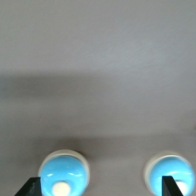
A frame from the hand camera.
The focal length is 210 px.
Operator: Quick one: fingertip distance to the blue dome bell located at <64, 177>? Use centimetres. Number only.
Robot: 8.4
